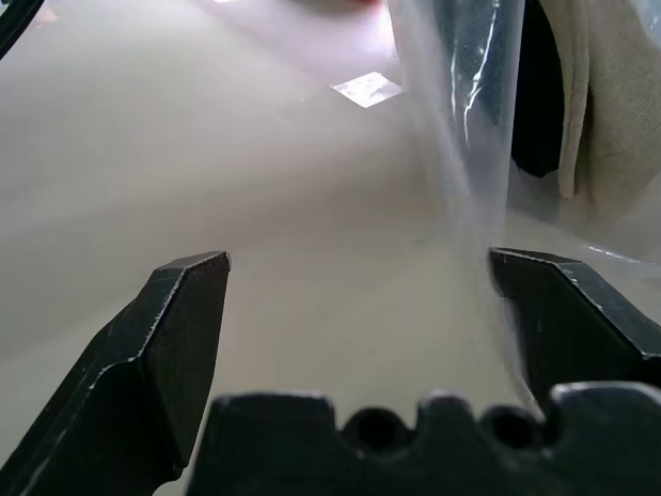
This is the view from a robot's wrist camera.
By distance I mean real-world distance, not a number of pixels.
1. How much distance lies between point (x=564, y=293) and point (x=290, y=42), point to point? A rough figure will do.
About 38 cm
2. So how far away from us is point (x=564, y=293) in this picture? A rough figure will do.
About 7 cm
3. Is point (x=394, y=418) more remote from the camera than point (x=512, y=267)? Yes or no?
No
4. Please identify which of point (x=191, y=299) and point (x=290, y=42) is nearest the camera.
Point (x=191, y=299)
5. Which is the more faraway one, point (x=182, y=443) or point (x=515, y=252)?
Point (x=515, y=252)
